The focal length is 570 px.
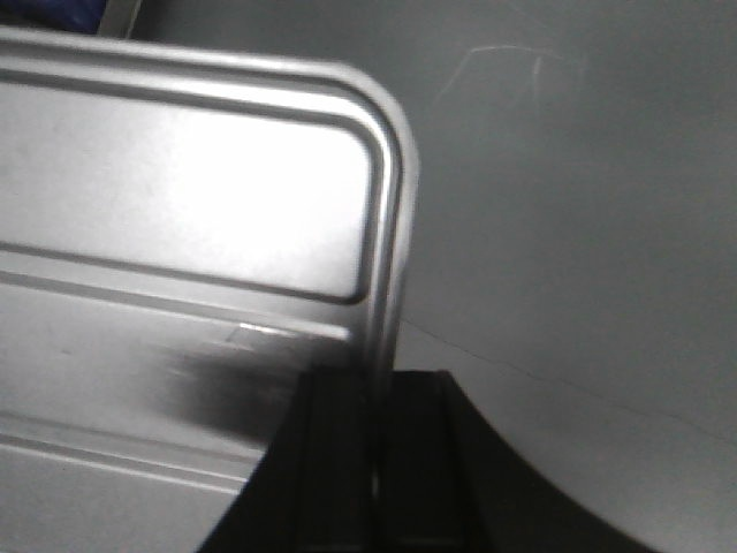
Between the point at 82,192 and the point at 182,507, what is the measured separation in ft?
0.249

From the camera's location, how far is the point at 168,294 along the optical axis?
0.124 metres

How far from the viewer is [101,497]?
137 mm

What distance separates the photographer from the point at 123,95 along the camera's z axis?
0.387 ft

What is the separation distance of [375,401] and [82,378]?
0.070 metres

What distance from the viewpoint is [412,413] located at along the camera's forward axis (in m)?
0.100

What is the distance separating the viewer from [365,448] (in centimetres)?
8.9

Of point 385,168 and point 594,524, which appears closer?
point 594,524

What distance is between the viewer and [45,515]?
14.3cm

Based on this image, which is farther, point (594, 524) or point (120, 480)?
point (120, 480)

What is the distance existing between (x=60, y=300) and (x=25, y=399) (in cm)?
2.7

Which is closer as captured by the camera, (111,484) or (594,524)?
(594,524)

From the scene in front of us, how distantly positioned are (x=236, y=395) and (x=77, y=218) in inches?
2.00

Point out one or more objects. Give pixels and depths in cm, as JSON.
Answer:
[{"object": "tray", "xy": [172, 207], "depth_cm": 11.9}]

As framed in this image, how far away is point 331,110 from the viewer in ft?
0.367

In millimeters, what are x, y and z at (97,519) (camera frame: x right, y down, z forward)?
(-66, 64, 140)

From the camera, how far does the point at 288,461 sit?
0.278ft

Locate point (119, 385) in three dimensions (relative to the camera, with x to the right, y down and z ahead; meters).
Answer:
(-0.056, 0.029, 0.130)
